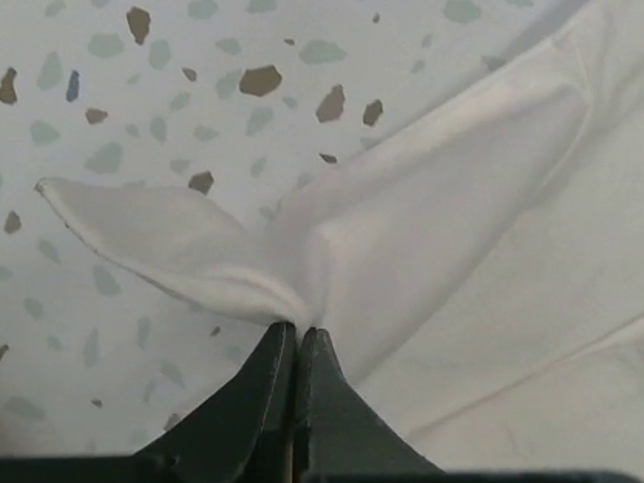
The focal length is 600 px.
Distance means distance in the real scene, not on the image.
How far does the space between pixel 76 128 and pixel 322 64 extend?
0.417 ft

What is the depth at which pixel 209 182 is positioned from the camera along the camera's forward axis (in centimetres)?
29.5

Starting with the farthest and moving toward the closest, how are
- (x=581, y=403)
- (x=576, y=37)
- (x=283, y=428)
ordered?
(x=576, y=37) → (x=581, y=403) → (x=283, y=428)

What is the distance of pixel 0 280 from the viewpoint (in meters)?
0.29

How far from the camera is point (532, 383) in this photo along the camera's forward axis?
0.28 meters

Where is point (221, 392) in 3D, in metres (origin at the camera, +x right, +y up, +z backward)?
(-0.017, -0.025, -0.100)

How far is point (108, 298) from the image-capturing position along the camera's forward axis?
0.29 metres

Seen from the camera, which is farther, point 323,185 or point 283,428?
point 323,185

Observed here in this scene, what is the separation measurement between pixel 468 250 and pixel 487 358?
0.05m

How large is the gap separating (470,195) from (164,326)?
0.15 metres

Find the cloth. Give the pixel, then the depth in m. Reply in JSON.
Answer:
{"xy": [632, 173], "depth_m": 0.286}

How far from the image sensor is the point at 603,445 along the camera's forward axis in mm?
270

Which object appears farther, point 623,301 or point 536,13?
point 536,13

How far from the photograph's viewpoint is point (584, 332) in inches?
10.90

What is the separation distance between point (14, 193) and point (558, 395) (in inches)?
10.97

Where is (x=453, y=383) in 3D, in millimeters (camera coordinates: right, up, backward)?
(61, -65, -277)

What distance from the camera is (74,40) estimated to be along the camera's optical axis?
12.14 inches

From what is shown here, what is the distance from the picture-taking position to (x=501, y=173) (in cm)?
27.6
